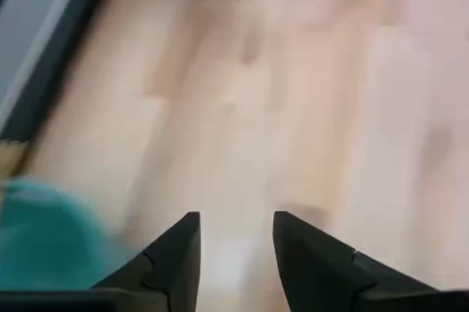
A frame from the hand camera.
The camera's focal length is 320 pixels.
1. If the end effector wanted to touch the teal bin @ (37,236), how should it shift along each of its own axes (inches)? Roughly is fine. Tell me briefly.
5 inches to the left, 2 inches down and 4 inches forward to reach the teal bin @ (37,236).
